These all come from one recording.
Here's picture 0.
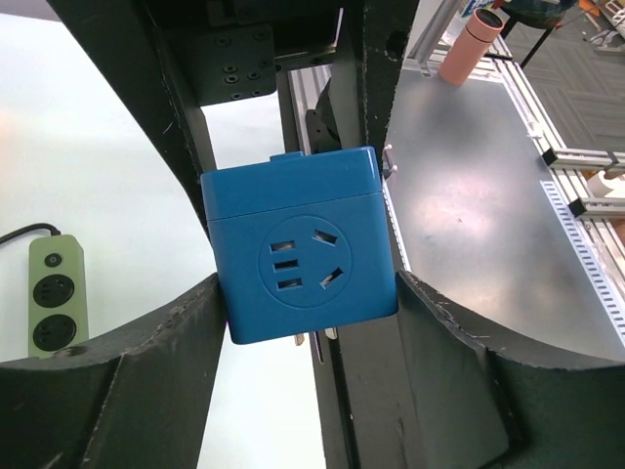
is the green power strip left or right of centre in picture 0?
left

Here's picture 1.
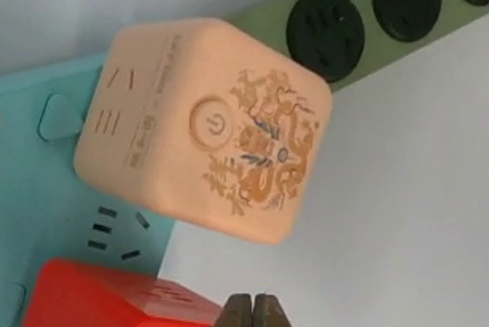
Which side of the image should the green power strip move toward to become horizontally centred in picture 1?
left

